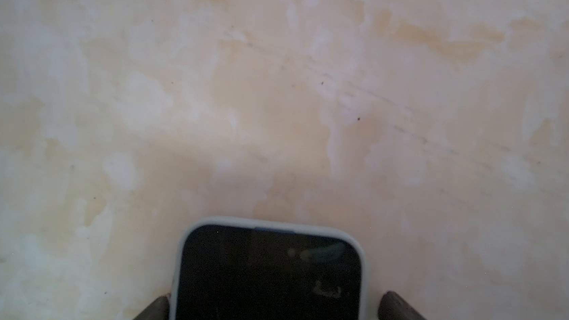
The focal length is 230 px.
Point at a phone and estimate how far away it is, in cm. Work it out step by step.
Location: (267, 299)
Endpoints: (170, 300), (364, 316)
Apparent size = sqrt((364 - 170)^2 + (316 - 300)^2) = 195 px
Physical size: about 7.8 cm
Distance = focal length * physical size / apparent size = 230 * 7.8 / 195 = 9.2 cm
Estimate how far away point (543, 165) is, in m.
0.102
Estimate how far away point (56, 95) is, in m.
0.104
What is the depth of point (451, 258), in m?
0.100
